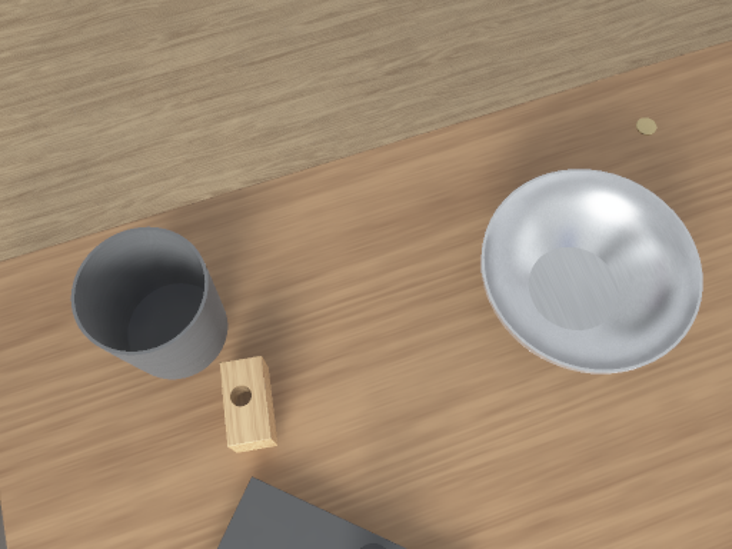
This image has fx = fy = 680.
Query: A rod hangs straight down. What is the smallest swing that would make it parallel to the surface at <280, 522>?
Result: 90°
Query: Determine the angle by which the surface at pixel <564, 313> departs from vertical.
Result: 90°
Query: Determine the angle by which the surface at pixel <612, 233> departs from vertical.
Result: 55°
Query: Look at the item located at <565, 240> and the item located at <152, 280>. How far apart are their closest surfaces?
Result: 20.6 centimetres
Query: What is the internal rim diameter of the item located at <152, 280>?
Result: 9.2 centimetres
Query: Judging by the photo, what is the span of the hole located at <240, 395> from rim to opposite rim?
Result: 1.6 centimetres
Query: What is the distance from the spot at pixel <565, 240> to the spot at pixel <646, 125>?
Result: 15.1 centimetres
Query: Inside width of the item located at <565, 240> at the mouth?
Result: 16.8 centimetres
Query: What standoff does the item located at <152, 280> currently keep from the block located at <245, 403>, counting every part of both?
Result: 1.5 centimetres
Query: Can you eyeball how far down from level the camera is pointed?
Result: 69°
